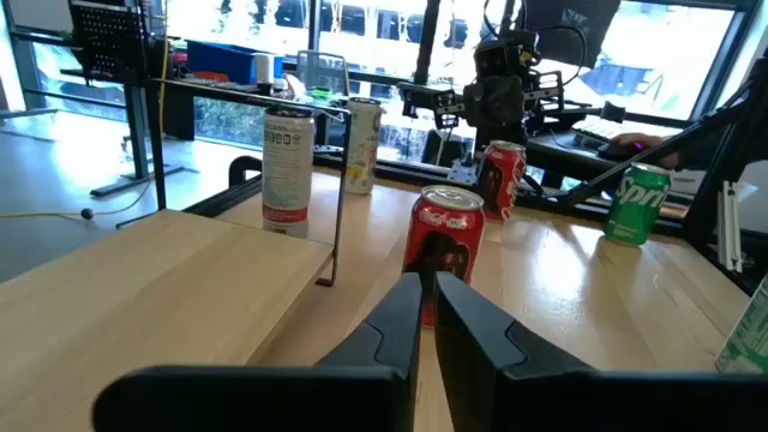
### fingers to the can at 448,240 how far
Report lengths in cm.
About 21.3 cm

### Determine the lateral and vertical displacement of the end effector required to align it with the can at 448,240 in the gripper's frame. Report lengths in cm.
Right by 3.9 cm and down by 6.9 cm

